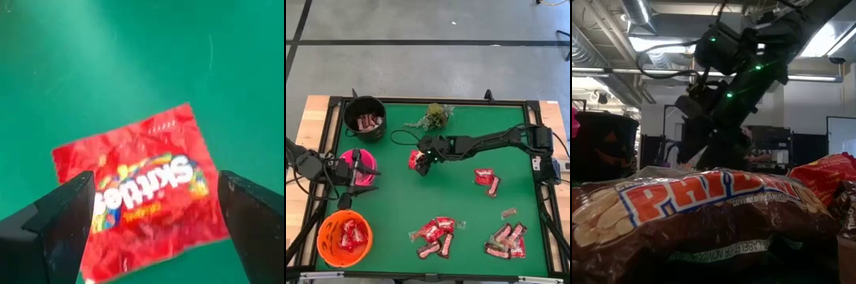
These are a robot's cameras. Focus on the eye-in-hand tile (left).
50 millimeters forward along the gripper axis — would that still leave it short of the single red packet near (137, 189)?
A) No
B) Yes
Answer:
A)
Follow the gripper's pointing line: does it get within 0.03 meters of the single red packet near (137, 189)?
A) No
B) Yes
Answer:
B)
